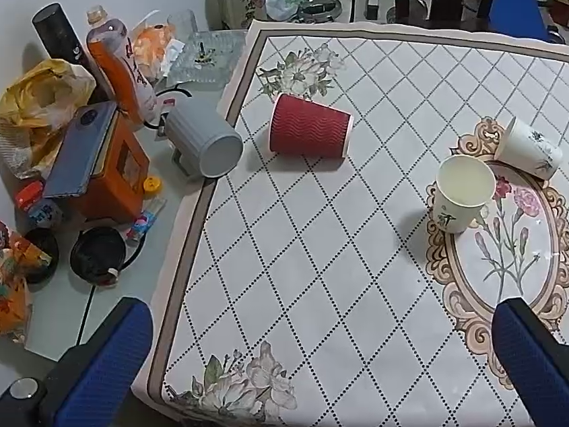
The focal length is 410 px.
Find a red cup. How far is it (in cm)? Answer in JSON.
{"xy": [307, 128], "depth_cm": 55.8}
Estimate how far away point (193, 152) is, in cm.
55.2
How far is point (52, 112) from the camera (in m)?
0.51
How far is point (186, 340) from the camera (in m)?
0.46
